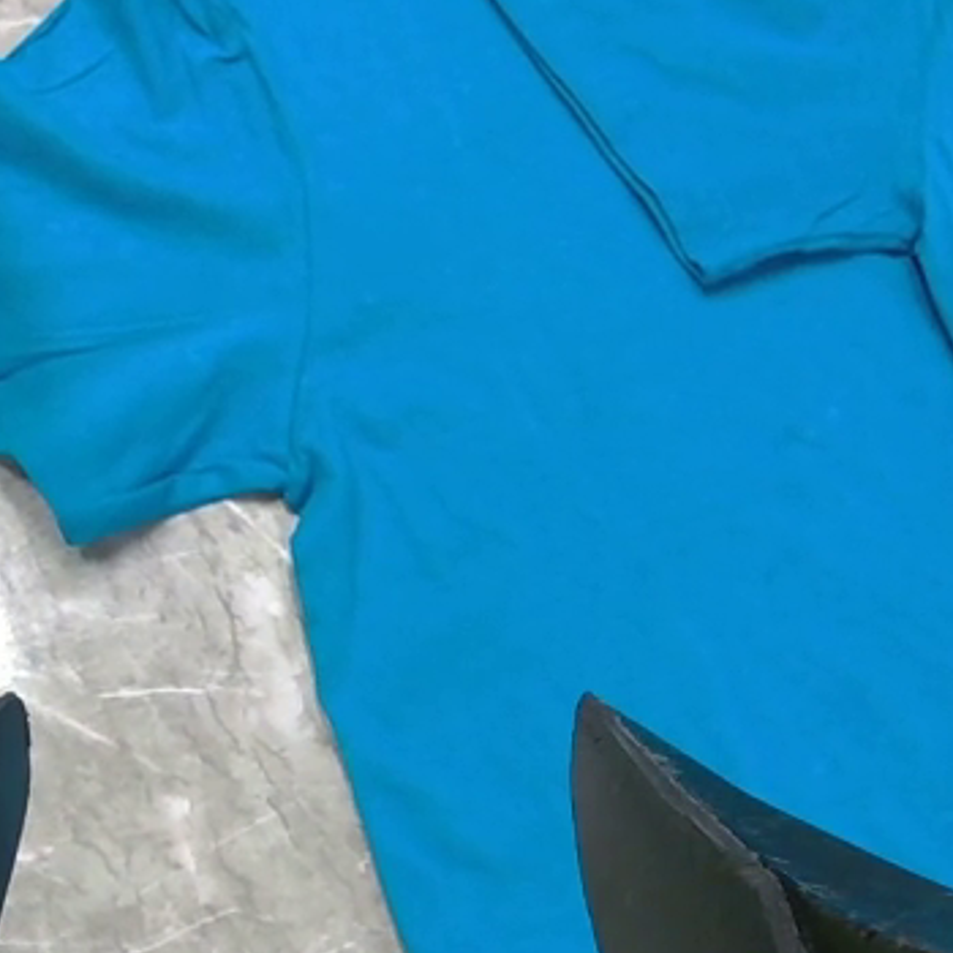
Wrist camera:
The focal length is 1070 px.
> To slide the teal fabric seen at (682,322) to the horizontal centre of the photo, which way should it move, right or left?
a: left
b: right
a: left
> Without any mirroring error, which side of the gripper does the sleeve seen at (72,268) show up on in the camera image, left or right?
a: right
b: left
b: left
